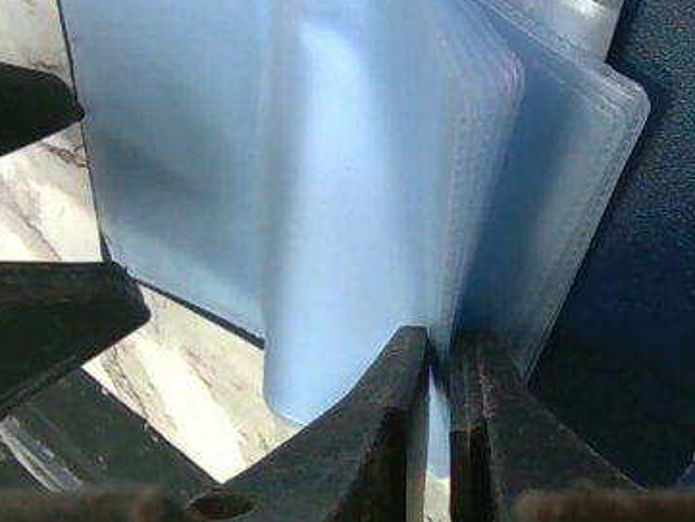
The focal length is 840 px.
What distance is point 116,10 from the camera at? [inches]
6.9 inches, roughly.
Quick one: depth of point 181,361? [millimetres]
About 236 millimetres from the camera.
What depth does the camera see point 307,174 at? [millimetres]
It's 155 millimetres away.
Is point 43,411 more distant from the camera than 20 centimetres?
Yep.
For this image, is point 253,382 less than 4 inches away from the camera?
Nope.
